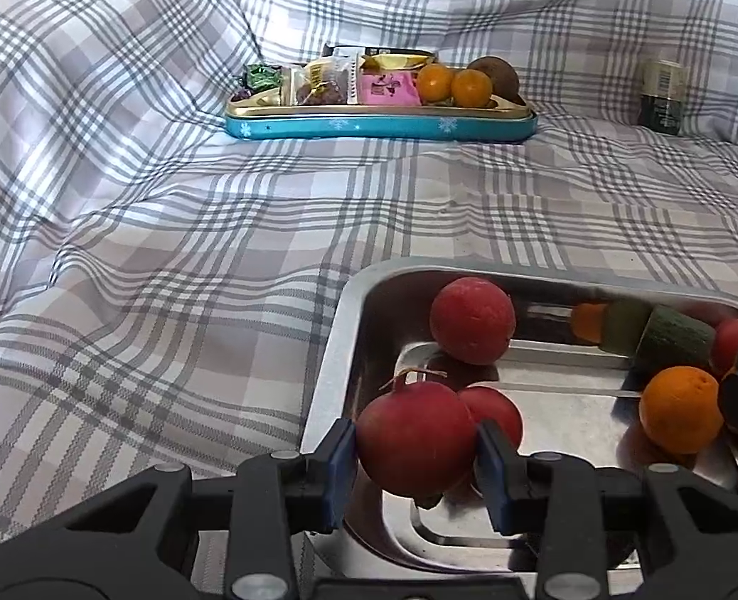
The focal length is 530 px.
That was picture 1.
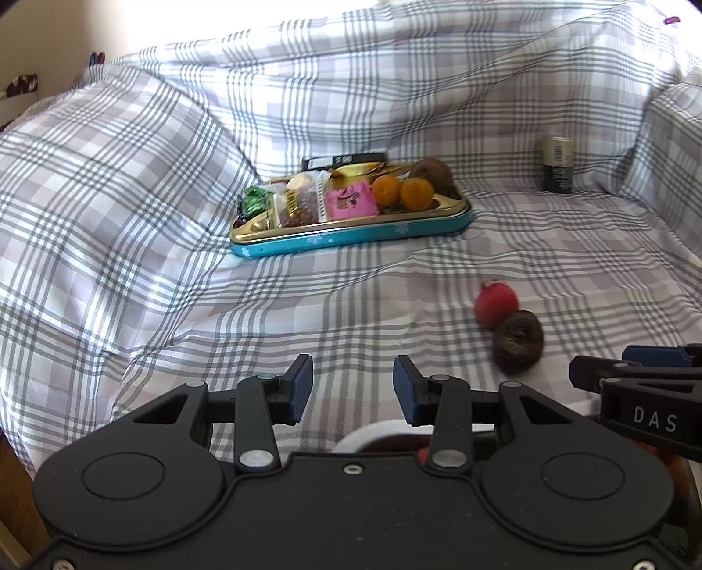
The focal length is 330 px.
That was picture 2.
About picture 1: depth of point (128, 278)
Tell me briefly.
The camera sees point (128, 278) at a depth of 27.3 cm.
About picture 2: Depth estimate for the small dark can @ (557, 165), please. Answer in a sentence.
As far as I can tell, the small dark can @ (557, 165) is 41.5 cm from the camera.
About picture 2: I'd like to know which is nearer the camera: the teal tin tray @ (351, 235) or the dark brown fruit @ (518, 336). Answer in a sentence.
Weighing the teal tin tray @ (351, 235) against the dark brown fruit @ (518, 336) for camera distance, the nearer is the dark brown fruit.
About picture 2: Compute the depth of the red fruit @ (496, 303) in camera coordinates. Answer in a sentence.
The range from the camera to the red fruit @ (496, 303) is 22.8 cm.
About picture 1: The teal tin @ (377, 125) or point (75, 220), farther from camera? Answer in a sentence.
Comparing point (75, 220) and the teal tin @ (377, 125), the more distant object is the teal tin @ (377, 125).
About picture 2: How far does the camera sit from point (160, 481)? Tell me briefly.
Point (160, 481) appears at a camera distance of 4.7 cm.
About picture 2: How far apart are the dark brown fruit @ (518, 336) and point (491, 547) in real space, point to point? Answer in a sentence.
The distance of the dark brown fruit @ (518, 336) from point (491, 547) is about 19.2 cm.
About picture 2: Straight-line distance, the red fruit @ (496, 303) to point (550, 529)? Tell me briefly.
Straight-line distance, the red fruit @ (496, 303) to point (550, 529): 20.7 cm.
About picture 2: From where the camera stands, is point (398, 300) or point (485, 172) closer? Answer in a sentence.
Of point (398, 300) and point (485, 172), the shallower in depth is point (398, 300).
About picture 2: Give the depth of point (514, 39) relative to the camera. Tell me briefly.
From the lens, point (514, 39) is about 36.7 cm away.
